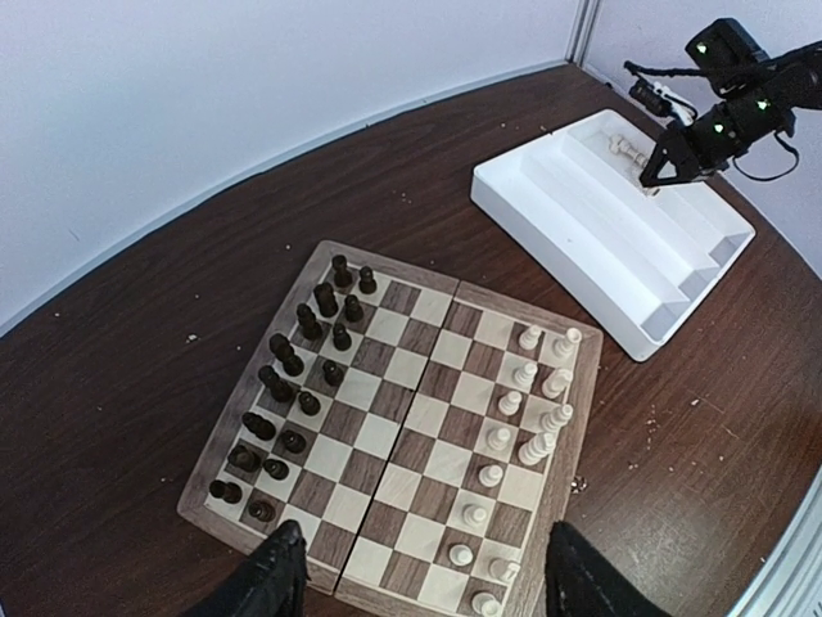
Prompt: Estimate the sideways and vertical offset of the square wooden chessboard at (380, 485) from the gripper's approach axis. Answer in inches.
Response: To center the square wooden chessboard at (380, 485) on the tool axis, the gripper moves 1.4 inches left and 6.0 inches down.

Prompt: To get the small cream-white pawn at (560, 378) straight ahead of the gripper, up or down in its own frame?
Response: For pointing at the small cream-white pawn at (560, 378), the required vertical shift in the gripper's frame is down.

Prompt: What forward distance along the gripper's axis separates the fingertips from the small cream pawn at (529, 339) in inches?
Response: I'd say 10.2 inches.

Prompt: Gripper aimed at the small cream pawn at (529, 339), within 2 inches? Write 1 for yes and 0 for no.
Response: 0

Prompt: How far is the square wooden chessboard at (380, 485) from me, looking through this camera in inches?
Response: It's about 12.1 inches away.

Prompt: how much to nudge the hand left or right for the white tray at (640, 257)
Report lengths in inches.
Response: 9.4 inches right to line up with the white tray at (640, 257).

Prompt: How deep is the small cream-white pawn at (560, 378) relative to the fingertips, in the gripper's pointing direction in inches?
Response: Looks like 8.3 inches.

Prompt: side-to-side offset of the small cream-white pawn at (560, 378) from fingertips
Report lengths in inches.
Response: 4.0 inches right, more or less.

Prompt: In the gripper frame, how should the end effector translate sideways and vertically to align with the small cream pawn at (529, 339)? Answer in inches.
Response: To line the gripper up with the small cream pawn at (529, 339) in its own frame, it should move 3.4 inches right and 3.0 inches down.

